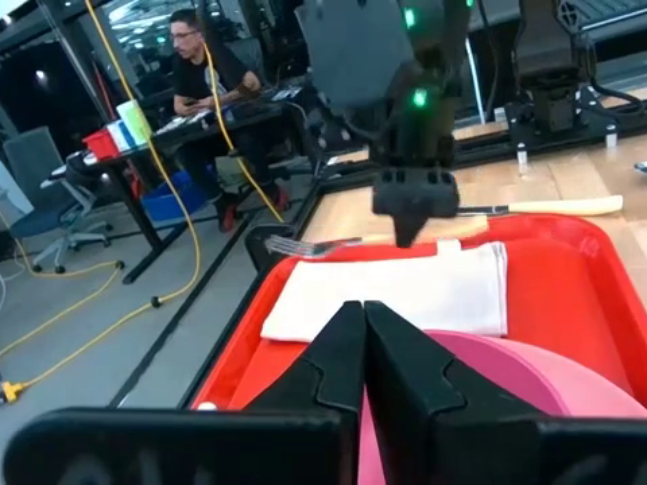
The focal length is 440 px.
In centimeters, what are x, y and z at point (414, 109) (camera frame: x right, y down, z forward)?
(6.6, -9.7, 32.1)

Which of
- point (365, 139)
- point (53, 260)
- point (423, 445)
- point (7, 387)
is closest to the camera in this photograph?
point (423, 445)

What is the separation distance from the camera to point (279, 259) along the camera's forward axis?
0.593 m

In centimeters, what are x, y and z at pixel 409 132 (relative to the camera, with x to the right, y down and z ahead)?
(6.4, -8.2, 32.9)

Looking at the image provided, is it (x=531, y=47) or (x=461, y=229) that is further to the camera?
(x=531, y=47)

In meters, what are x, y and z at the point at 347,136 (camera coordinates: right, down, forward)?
(0.018, -0.081, 0.334)

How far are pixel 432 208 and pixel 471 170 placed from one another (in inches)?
15.99

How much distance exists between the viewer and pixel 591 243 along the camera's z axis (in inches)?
16.42

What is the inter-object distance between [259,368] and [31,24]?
14.980ft

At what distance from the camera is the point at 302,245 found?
0.591 metres

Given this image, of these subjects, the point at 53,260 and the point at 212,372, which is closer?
the point at 212,372

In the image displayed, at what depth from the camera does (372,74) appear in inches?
10.11

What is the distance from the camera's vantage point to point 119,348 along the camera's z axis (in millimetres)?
2263

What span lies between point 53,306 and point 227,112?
6.576 ft

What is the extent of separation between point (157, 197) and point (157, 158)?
4.042ft

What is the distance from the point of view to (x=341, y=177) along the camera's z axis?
0.765m

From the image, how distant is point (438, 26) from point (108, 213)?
4.490m

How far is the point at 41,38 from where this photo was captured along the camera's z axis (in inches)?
146.67

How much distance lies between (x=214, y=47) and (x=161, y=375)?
1.823 m

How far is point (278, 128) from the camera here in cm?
235.4

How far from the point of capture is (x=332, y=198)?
0.736 metres

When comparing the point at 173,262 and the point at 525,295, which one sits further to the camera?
the point at 173,262

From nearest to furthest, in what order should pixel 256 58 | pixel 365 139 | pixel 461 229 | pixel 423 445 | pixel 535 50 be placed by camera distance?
pixel 423 445 → pixel 365 139 → pixel 461 229 → pixel 535 50 → pixel 256 58
